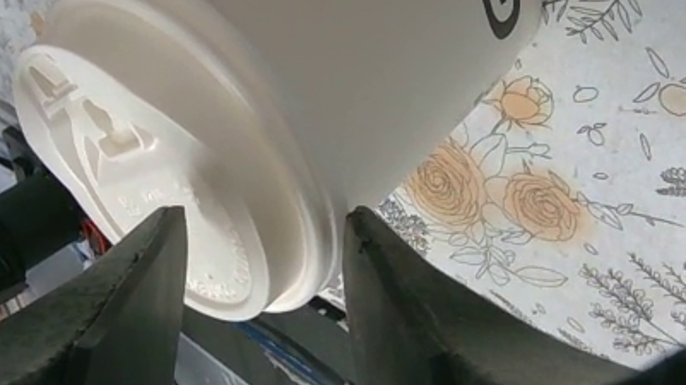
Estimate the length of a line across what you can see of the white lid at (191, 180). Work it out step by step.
Real size ≈ 8.1 cm
Endpoints: (50, 13), (296, 305)
Size in pixels = √((296 - 50)² + (305 - 13)²) = 382 px
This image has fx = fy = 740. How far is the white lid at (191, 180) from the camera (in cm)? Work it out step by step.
Distance from the camera = focal length · real size / size in pixels = 740 · 8.1 / 382 = 15.7 cm
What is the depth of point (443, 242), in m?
0.294
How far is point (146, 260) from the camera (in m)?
0.106
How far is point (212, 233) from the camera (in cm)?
15.7
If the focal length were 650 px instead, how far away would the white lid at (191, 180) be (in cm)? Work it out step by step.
Distance from the camera = focal length · real size / size in pixels = 650 · 8.1 / 382 = 13.8 cm
